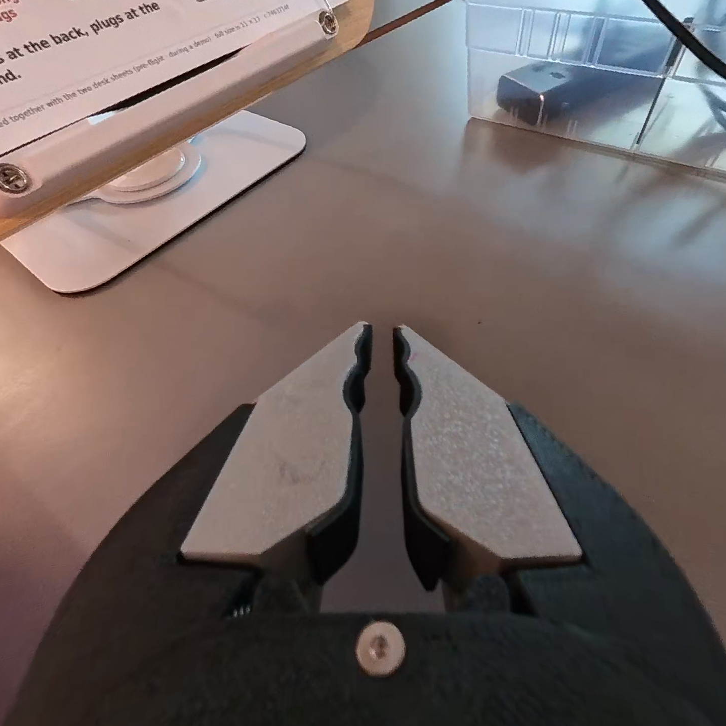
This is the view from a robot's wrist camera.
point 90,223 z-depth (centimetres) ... 31.2
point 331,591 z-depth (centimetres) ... 15.5
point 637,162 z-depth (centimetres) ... 28.0
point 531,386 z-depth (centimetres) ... 19.2
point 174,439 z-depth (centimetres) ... 20.2
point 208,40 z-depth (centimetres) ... 22.1
